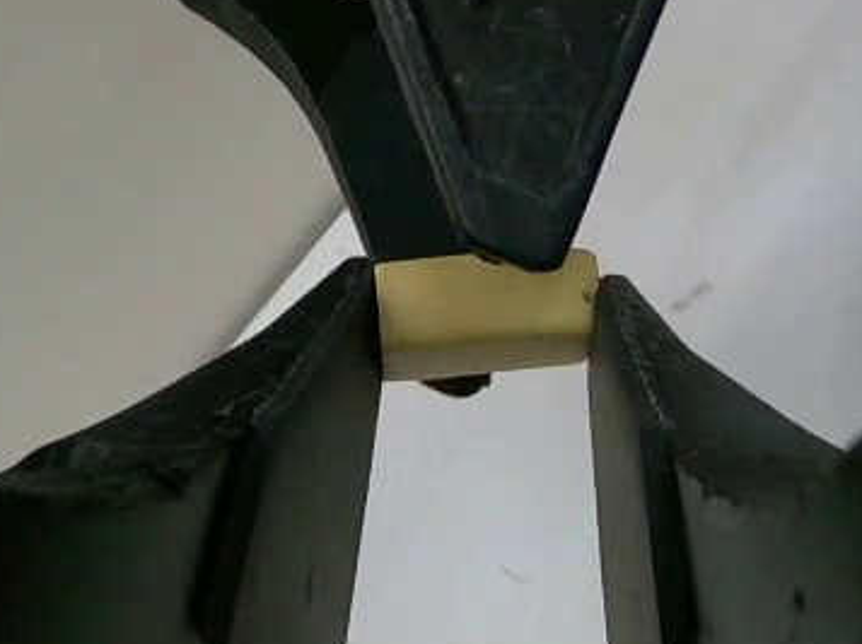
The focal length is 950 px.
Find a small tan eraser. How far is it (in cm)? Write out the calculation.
Pixel: (457, 312)
Edge pixels: (379, 324), (593, 303)
Size in the image = sqrt((593 - 379)^2 + (324 - 303)^2) = 215 px
Physical size ≈ 3.0 cm
Distance = focal length * physical size / size in the image = 950 * 3.0 / 215 = 13.3 cm
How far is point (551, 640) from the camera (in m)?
0.446
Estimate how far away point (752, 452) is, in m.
0.078
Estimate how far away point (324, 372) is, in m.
0.102
